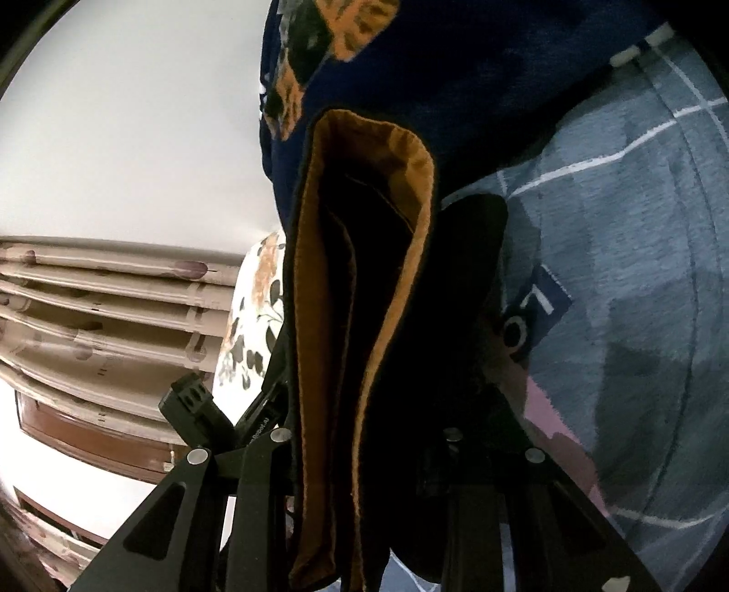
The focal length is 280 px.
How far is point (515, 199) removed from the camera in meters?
0.11

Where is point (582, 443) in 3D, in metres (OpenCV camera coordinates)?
(0.077, 0.047, 0.067)

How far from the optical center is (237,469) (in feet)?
0.22

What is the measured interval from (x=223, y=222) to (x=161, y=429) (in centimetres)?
79.0

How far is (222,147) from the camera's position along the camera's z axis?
375mm

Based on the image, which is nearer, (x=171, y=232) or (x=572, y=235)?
(x=572, y=235)

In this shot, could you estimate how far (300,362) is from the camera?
0.07 metres

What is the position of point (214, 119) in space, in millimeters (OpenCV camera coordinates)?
(-226, -288, 307)

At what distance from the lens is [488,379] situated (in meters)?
0.12

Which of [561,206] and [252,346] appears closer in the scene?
[561,206]

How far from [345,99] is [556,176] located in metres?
0.11

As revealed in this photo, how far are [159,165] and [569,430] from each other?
0.67 m

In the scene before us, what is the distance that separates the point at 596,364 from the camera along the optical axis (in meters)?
0.07

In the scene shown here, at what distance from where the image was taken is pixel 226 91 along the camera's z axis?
0.26 m

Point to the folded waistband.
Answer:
(392, 283)

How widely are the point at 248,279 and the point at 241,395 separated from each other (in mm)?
299

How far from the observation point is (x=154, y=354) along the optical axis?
0.77 meters

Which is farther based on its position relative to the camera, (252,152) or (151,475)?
(151,475)
